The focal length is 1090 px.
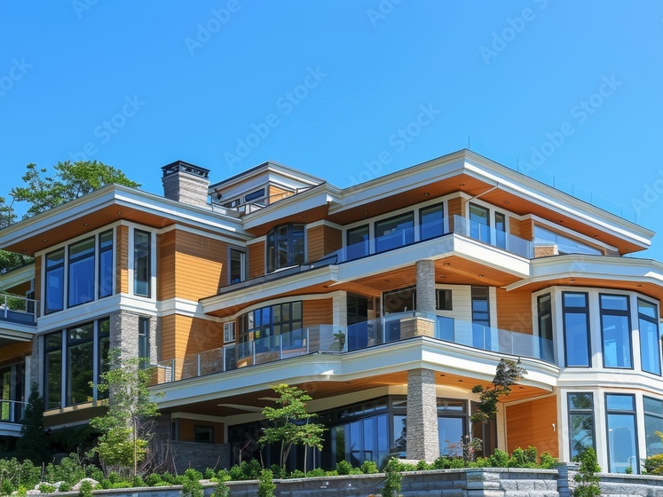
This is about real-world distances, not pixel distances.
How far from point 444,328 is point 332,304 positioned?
5045 millimetres

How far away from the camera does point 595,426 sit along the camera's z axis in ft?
107

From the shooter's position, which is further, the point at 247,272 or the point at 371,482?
the point at 247,272

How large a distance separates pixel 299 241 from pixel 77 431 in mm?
9691

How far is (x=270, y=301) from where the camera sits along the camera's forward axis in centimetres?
3571

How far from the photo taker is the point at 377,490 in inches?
1033

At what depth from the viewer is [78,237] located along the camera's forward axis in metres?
37.7

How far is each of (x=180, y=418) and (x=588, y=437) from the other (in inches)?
511

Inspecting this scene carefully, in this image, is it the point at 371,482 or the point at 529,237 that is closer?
the point at 371,482

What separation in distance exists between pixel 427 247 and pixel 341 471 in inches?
302

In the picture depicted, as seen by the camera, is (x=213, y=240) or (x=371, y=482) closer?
(x=371, y=482)

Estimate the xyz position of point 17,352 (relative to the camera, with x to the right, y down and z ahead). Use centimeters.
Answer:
(-1153, 383, 3982)

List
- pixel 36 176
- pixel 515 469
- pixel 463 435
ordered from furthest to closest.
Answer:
pixel 36 176
pixel 463 435
pixel 515 469

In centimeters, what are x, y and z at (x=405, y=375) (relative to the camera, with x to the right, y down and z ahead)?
(210, 363, 3095)

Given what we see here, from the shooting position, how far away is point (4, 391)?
41.7 meters

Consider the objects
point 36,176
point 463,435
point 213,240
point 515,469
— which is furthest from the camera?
point 36,176

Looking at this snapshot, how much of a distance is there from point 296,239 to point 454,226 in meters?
6.92

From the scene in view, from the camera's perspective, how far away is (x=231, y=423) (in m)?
37.0

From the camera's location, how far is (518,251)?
33339mm

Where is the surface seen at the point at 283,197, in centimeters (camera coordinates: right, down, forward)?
(-187, -199, 4227)

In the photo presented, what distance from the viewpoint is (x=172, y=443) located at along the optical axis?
34603 millimetres

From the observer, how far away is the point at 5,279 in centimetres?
4513

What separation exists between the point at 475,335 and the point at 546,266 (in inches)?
144
